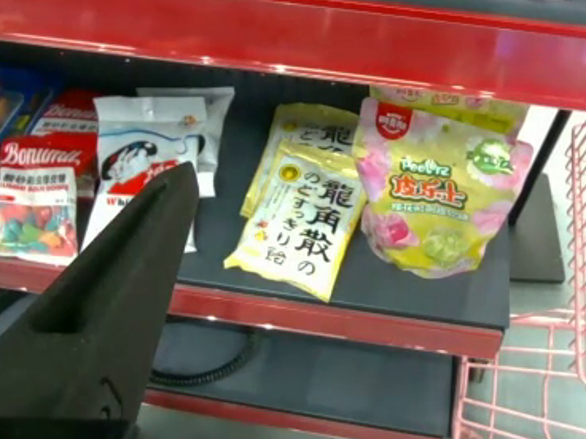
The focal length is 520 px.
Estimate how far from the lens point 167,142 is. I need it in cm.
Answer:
About 68.8 centimetres.
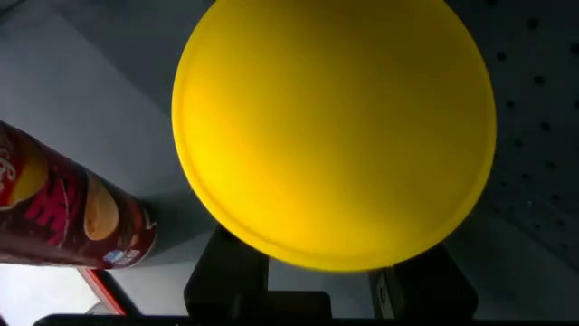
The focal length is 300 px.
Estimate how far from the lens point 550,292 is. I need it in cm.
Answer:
About 26.1 centimetres.
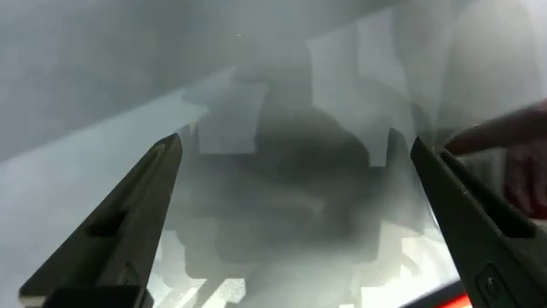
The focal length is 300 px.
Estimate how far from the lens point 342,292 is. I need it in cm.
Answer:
About 13.8 centimetres.
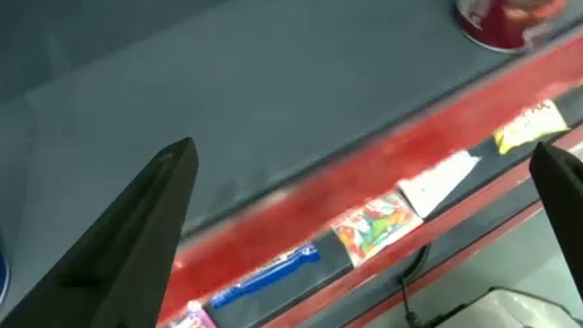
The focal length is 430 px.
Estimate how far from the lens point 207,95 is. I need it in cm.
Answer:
About 27.8 centimetres.
